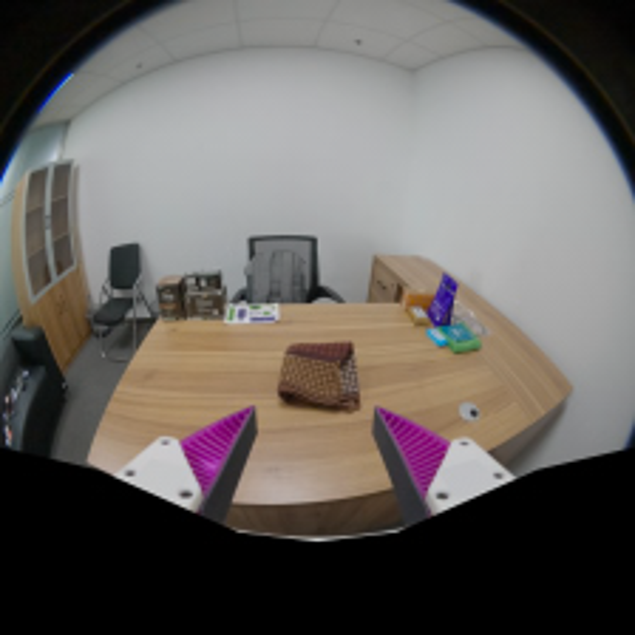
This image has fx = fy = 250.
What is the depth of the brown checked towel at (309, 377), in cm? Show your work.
Real size ≈ 17.7 cm
Opposite edges: (282, 377), (355, 377)
Size in pixels = 355 − 282 = 73 px
Depth = focal length × real size / size in pixels = 250 × 17.7 / 73 = 60.6 cm
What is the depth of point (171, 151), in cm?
133.2
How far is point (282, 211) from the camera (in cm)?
177.6
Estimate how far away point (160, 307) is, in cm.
75.5
